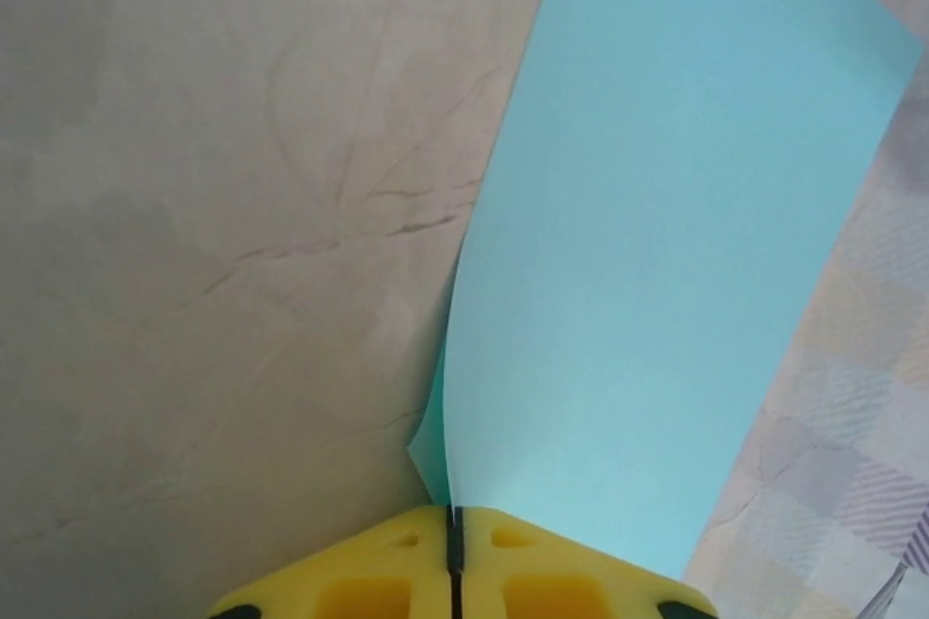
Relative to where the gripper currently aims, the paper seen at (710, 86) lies 4 centimetres right and 6 centimetres up.
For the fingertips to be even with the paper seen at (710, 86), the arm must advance 4 centimetres.
